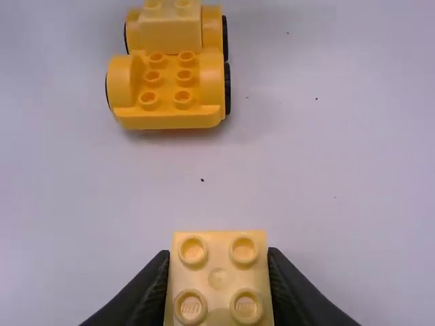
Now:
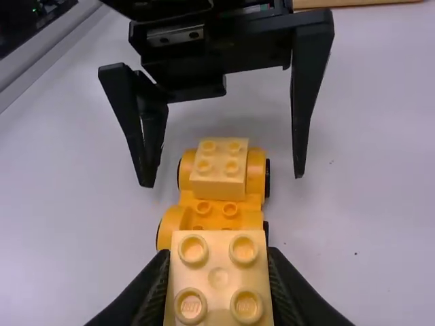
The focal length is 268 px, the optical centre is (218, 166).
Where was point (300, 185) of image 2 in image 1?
[257, 53]
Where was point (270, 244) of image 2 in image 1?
[231, 101]
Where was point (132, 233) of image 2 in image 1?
[78, 108]
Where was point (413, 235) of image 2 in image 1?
[366, 82]
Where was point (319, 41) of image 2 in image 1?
moved
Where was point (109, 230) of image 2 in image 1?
[50, 108]
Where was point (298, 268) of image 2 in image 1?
[261, 117]
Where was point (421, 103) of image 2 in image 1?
out of view
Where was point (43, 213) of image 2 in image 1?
out of view
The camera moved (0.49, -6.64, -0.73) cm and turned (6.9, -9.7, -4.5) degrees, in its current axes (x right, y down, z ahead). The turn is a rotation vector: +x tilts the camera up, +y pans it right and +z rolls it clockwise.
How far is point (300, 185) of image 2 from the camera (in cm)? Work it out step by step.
In image 1: (257, 53)
Lens distortion: small
With the camera's turn undone = (257, 53) rotated by (-6.9, 9.7, 4.5) degrees = (310, 91)
Shift in y = 91 - 185 = -94 px
Pixels from centre = 91 - 166 = -75 px
Depth = (focal length * move down - pixels from centre * move ahead) / shift = (268 * (-6.64) - (-75) * (-0.73)) / (-94) = (-1779.52 - 54.75) / (-94) = -1834.27 / (-94) = 19.5 cm
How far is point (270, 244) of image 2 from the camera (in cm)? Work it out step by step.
In image 1: (231, 101)
Lens distortion: small
With the camera's turn undone = (231, 101) rotated by (-6.9, 9.7, 4.5) degrees = (280, 136)
Shift in y = 136 - 244 = -108 px
Pixels from centre = 136 - 166 = -30 px
Depth = (focal length * move down - pixels from centre * move ahead) / shift = (268 * (-6.64) - (-30) * (-0.73)) / (-108) = (-1779.52 - 21.9) / (-108) = -1801.42 / (-108) = 16.7 cm
